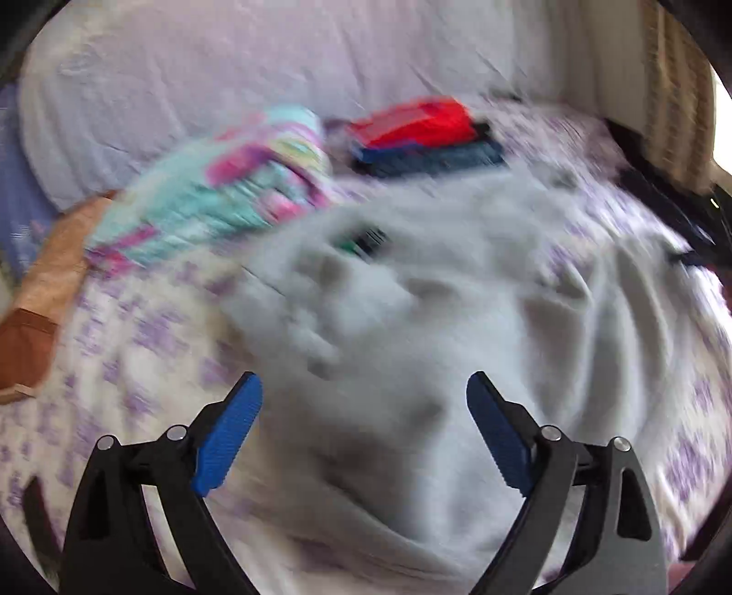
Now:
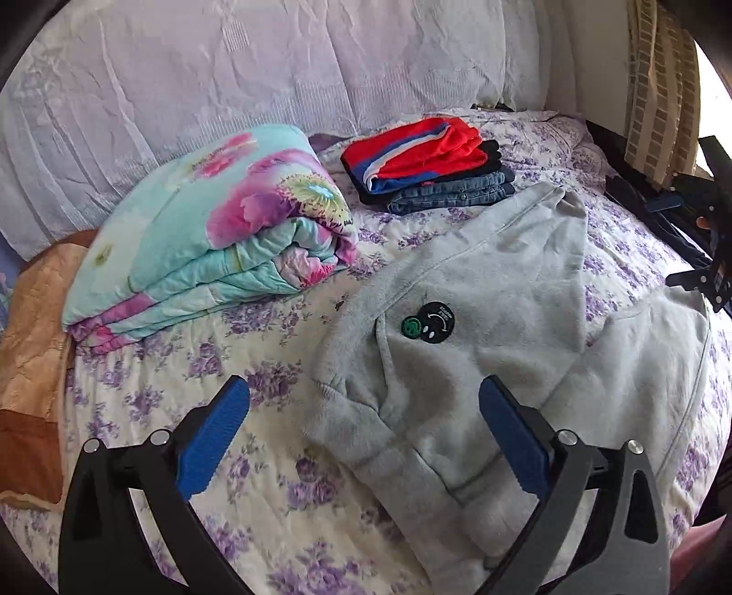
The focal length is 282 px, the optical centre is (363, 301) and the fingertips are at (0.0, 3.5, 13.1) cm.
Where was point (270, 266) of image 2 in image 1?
[250, 204]
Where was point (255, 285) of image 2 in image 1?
[237, 220]
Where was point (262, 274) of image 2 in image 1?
[243, 210]
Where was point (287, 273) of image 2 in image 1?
[263, 210]
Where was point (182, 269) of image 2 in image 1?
[183, 205]
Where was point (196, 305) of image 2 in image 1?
[191, 235]
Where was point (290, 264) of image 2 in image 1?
[267, 204]
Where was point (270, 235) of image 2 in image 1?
[251, 178]
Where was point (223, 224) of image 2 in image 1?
[218, 169]
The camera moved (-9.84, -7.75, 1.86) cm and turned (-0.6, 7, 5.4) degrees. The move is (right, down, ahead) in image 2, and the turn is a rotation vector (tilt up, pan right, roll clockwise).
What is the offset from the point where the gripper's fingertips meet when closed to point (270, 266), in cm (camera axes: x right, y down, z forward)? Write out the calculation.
Match in image 1: (250, 204)
Lens distortion: too large to triangulate
Depth ~ 29.8 cm
Right of the camera ~ -10.3 cm
Down from the camera ~ -3.9 cm
Offset = (right, down, depth) - fingertips = (-10.3, -3.9, 29.8) - (0.0, 3.5, 13.1) = (-10.3, -7.4, 16.7) cm
Between the fingers? no
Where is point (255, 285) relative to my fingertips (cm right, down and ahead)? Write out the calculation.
Match in image 1: (237, 220)
Lens distortion: too large to triangulate
Depth ~ 29.6 cm
Right of the camera ~ -11.9 cm
Down from the camera ~ -1.7 cm
Offset = (right, down, depth) - fingertips = (-11.9, -1.7, 29.6) - (0.0, 3.5, 13.1) = (-11.9, -5.2, 16.5) cm
Between the fingers? no
